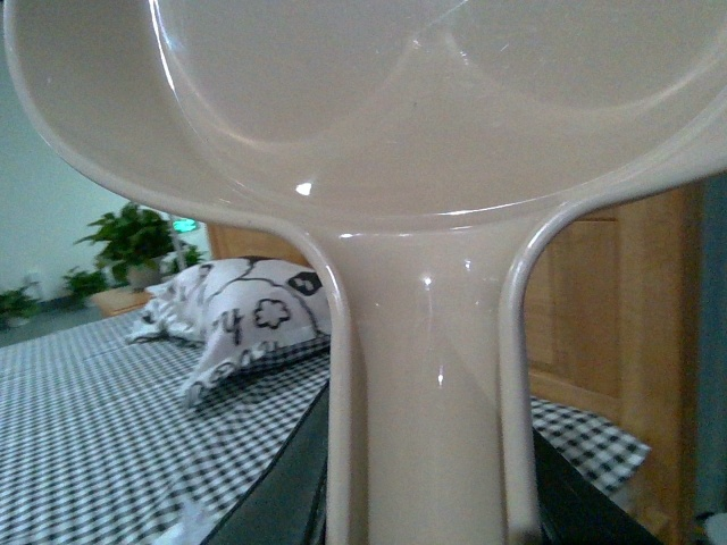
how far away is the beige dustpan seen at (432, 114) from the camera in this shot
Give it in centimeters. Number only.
14.2
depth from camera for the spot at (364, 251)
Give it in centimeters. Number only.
9.5
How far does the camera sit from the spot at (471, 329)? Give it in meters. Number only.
0.082
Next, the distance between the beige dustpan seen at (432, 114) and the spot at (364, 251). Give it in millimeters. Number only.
69
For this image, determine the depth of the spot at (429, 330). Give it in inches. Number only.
3.3
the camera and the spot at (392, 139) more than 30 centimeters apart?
No.
